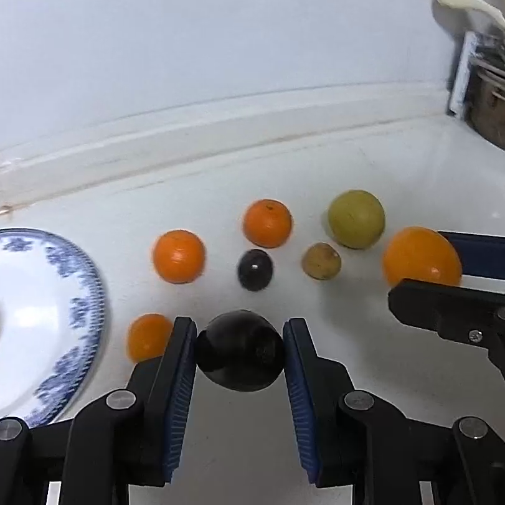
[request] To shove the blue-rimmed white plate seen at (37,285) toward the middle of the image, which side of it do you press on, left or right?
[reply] Left
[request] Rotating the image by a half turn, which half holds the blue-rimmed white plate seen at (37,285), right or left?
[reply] Right
